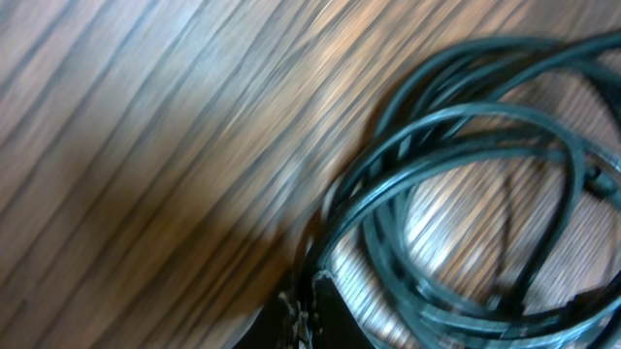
Weighing the point at (603, 81) against the point at (65, 206) for camera distance, the nearer is the point at (65, 206).
Of the point at (507, 206) and the point at (56, 185), the one sitting further away is the point at (507, 206).
Ranking the point at (577, 150) and the point at (105, 281) by depth, the farther comes out as the point at (577, 150).
The point at (193, 226) appears at a camera distance of 8.7 centimeters.
